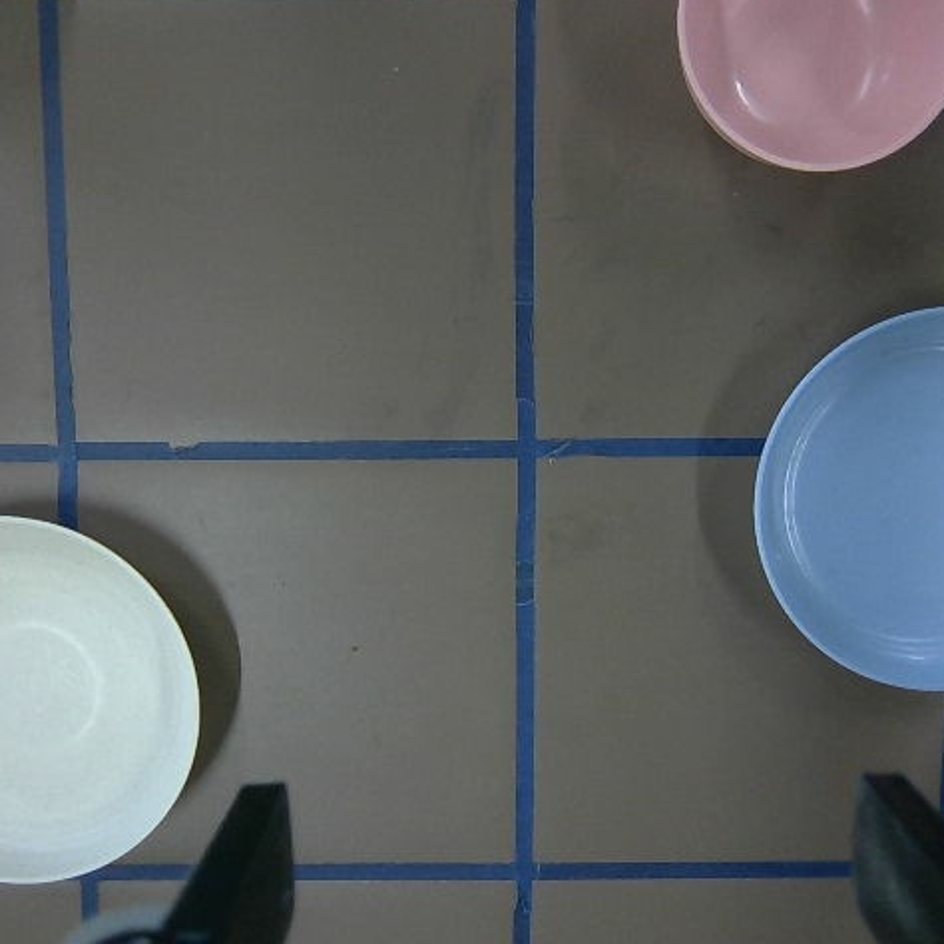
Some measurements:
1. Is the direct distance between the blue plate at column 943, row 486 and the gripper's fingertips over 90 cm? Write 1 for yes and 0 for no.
0
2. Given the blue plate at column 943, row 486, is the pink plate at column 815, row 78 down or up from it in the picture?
up
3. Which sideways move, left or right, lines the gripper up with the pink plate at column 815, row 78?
right
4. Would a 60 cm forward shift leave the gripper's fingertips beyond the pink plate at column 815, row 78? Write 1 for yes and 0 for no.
1
